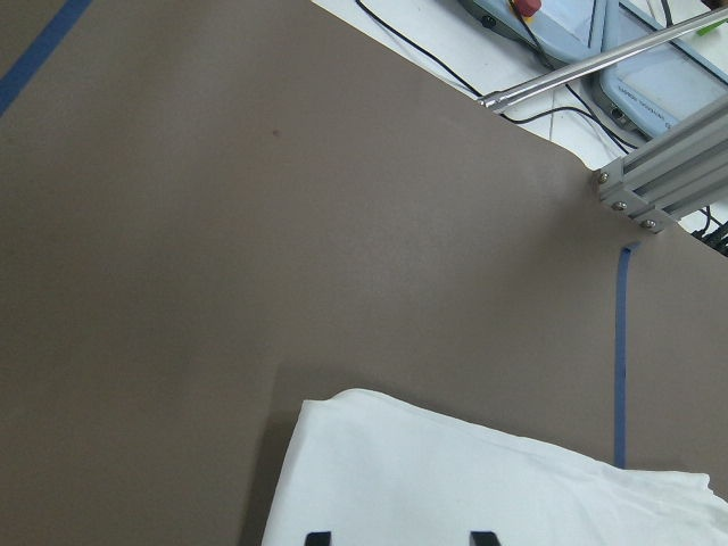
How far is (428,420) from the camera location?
28.6cm

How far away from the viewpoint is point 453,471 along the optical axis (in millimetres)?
282

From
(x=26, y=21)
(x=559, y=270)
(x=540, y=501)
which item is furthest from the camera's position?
(x=559, y=270)

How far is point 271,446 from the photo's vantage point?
24.6 cm

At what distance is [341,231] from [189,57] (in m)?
0.13

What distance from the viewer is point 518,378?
1.066 ft

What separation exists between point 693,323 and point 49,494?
447 mm

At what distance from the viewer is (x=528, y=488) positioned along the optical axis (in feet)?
0.98

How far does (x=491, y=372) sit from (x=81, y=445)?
218mm

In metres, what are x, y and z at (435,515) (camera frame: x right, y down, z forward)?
(0.036, 0.122, 0.269)

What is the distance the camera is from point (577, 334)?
360 millimetres

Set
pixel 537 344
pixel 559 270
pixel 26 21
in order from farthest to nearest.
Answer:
pixel 559 270 > pixel 537 344 > pixel 26 21

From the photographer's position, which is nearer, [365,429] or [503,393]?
[365,429]

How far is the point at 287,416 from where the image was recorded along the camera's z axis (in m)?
0.25

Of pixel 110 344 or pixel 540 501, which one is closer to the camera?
pixel 110 344

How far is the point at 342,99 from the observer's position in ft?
1.12

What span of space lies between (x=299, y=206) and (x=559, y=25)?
50.3cm

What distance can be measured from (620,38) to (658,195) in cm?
41.2

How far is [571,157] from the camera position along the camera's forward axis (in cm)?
42.3

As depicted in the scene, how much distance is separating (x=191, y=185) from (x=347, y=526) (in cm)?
18.5

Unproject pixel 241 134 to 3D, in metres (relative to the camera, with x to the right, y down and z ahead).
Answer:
(-0.069, -0.079, 0.297)

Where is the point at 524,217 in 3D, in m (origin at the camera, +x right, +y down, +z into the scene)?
(0.115, -0.042, 0.378)

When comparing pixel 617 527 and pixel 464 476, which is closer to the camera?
pixel 464 476
